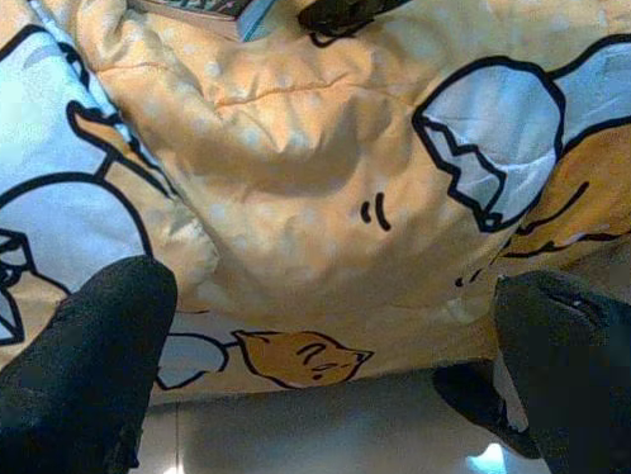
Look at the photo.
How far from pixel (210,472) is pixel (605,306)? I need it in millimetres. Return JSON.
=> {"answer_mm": 818}
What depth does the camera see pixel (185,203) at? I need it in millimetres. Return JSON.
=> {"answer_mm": 329}
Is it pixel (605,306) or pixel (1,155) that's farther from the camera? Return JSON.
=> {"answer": "pixel (1,155)"}
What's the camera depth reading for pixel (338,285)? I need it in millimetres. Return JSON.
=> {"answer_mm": 379}
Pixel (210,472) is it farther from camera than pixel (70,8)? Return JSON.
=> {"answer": true}
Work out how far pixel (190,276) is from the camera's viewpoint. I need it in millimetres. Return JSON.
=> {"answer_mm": 322}
